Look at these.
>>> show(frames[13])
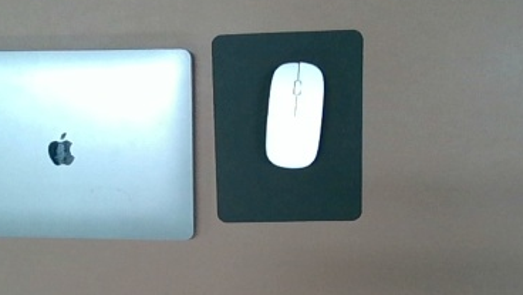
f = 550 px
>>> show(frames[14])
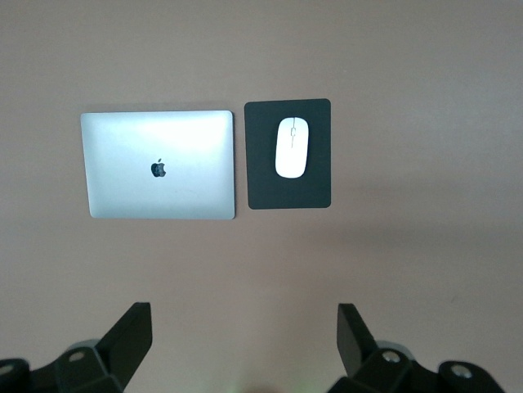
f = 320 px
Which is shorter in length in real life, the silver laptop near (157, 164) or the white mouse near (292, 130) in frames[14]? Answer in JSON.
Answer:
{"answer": "white mouse"}
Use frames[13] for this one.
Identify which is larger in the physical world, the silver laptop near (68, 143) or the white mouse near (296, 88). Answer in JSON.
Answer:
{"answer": "silver laptop"}
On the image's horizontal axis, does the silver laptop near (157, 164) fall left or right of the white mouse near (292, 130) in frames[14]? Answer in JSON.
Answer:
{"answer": "left"}
